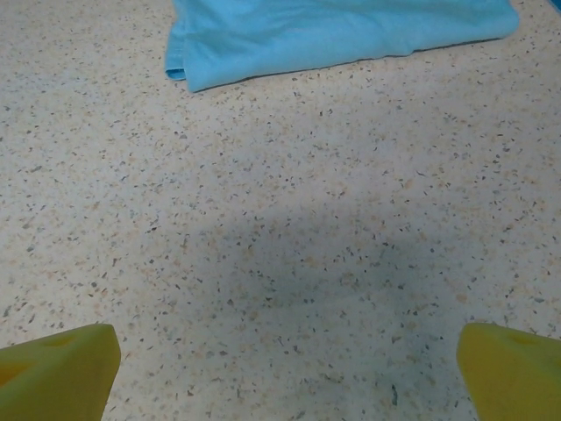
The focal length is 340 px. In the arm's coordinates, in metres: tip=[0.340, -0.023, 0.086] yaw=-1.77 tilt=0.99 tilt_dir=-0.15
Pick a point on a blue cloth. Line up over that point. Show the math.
Blue cloth: pixel (224, 41)
Spot straight below the gripper: (298, 371)
Error right in the image ~ -0.046 m
Error up in the image ~ 0.214 m
Image right, in the arm's axes = (cos(yaw), sin(yaw)) = (cos(-1.77), sin(-1.77)) = (-0.198, -0.980)
Image up, in the arm's axes = (-sin(yaw), cos(yaw)) = (0.980, -0.198)
Move = error right * image right + error up * image up = -0.046 * (-0.198, -0.980) + 0.214 * (0.980, -0.198) = (0.219, 0.003) m
Target = tip + move = (0.340, -0.023) + (0.219, 0.003) = (0.559, -0.020) m
Distance to move = sqrt(0.219**2 + 0.003**2) = 0.219 m
Lined up already (within 0.02 m)? 0.219 >= 0.02, so no
